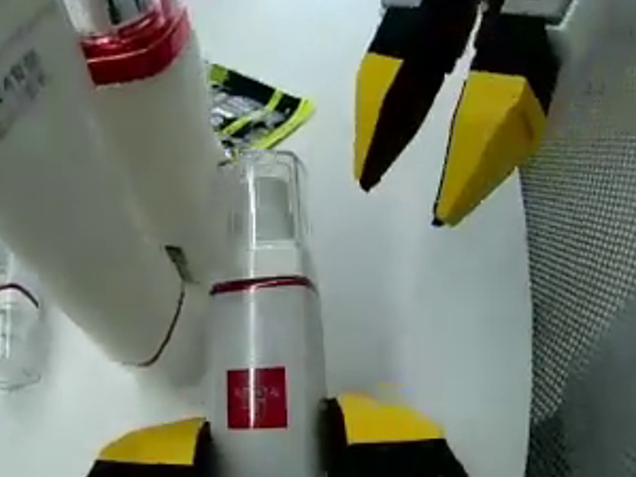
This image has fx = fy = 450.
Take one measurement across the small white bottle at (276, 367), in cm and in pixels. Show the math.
Actual size: about 3.0 cm
Opposite edges: (207, 370), (324, 366)
Apparent size = sqrt((324 - 207)^2 + (370 - 366)^2) = 117 px
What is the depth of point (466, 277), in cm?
19.5
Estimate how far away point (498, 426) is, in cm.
14.6
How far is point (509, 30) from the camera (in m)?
0.12
